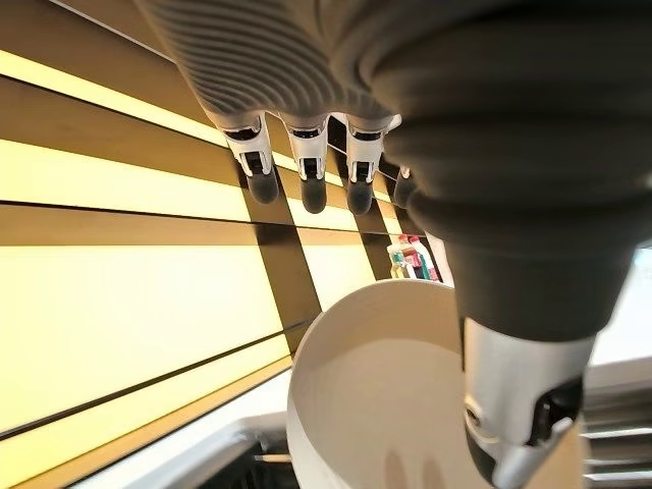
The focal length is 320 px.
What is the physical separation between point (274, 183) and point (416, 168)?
4.92 inches

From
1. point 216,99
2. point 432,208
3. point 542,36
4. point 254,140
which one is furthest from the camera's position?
point 254,140

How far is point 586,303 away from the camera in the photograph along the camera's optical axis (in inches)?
2.27

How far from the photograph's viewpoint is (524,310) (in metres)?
0.061

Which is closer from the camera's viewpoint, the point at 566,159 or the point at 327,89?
the point at 566,159

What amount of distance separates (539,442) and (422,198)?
2.56 inches

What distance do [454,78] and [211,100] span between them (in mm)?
71

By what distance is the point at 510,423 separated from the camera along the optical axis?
0.076 m

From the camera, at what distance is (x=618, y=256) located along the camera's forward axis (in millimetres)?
53

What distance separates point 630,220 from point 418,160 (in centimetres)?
3.4

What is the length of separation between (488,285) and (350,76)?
0.049m

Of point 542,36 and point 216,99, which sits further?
point 216,99

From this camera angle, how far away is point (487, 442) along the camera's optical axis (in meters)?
0.083

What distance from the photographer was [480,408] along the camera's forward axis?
0.260 feet

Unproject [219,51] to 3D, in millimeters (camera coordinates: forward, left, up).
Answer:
(71, 25, 47)

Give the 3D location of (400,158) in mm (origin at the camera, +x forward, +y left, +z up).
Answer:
(62, -13, 20)

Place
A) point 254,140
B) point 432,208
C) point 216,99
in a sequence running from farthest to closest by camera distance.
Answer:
point 254,140, point 216,99, point 432,208

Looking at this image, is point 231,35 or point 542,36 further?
point 231,35

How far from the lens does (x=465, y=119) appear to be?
0.050 m

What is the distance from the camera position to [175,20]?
6.6 cm

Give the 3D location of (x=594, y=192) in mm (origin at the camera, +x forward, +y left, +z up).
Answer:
(49, -40, 11)

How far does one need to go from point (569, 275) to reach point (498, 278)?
11 millimetres

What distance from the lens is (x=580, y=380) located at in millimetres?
68
